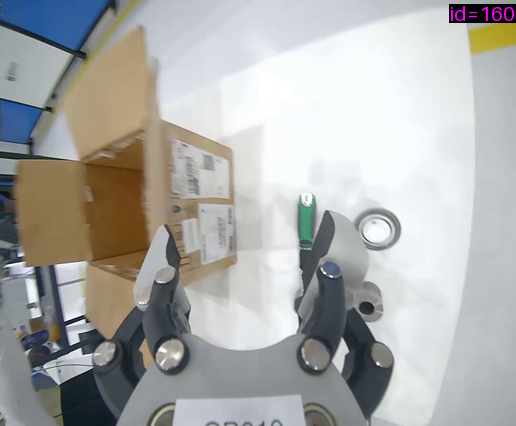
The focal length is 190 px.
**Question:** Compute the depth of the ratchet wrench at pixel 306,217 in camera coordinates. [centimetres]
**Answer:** About 29.8 cm.

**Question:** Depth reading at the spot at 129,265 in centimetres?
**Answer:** About 41.5 cm.

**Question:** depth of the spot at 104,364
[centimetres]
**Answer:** About 6.8 cm.

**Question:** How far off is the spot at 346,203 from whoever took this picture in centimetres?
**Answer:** About 29.0 cm.

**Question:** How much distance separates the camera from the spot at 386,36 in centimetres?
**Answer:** About 24.6 cm.

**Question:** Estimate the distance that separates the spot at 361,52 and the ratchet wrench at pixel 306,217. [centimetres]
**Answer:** About 25.8 cm.

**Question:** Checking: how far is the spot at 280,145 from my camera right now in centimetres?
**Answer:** About 33.8 cm.

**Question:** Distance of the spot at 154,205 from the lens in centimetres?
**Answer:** About 25.2 cm.

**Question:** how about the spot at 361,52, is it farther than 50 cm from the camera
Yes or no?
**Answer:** No.

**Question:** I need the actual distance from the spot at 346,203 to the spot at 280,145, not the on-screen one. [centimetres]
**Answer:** About 14.8 cm.

